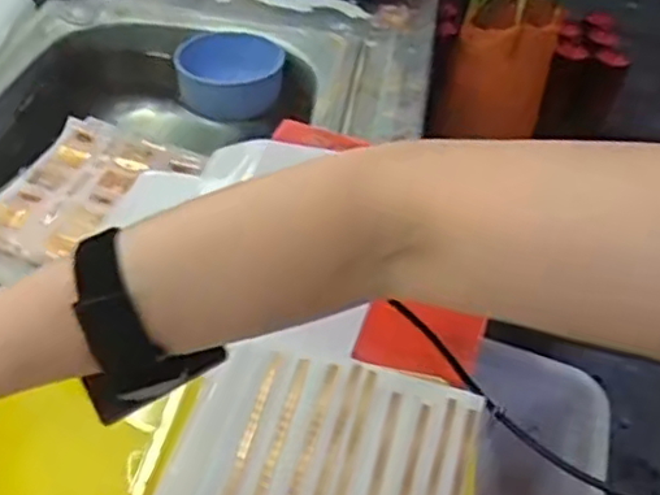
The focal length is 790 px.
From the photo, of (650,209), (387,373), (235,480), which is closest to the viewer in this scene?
(650,209)

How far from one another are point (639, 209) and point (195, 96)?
23.76 inches

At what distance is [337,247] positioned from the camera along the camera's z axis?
1.095 feet

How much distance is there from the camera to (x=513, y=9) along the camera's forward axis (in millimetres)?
1071

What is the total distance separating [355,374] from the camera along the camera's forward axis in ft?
1.651

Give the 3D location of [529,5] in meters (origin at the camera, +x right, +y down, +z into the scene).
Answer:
(0.274, -0.333, 1.079)

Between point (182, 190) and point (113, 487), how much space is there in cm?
27.5

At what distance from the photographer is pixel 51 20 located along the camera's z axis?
799mm

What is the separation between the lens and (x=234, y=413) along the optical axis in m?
0.470

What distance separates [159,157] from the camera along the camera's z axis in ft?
2.397

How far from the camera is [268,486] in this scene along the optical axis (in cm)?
44.6

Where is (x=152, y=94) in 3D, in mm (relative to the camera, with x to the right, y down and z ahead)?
(-190, -164, 829)

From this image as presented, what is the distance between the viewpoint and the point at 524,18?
1.077 meters

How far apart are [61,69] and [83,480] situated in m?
0.519

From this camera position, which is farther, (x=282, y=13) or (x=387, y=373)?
(x=282, y=13)

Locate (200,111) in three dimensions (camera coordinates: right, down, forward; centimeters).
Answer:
(-13.6, -14.4, 82.0)

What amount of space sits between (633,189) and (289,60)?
0.577 meters

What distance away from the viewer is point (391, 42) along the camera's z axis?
2.822ft

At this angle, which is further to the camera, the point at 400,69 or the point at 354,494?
the point at 400,69

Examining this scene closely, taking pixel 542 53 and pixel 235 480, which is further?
pixel 542 53

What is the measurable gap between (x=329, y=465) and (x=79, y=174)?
1.310ft

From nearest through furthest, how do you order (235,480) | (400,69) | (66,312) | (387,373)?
(66,312) → (235,480) → (387,373) → (400,69)

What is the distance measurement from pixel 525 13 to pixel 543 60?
86 millimetres
